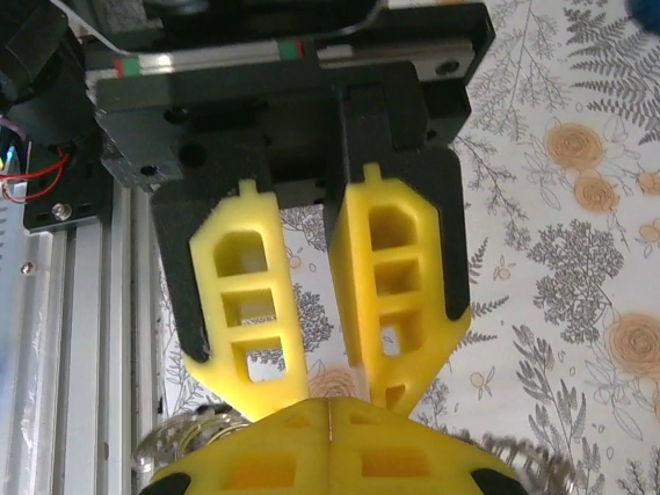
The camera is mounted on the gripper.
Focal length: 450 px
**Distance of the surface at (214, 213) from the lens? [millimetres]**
97 millimeters.

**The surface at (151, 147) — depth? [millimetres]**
107 millimeters.

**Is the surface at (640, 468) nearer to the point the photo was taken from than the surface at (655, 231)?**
Yes.

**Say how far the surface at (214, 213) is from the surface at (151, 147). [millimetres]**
26 millimeters.

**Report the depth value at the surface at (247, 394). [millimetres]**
99 millimeters.

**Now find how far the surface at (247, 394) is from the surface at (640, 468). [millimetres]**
267 millimeters.

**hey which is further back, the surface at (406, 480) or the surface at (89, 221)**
The surface at (89, 221).

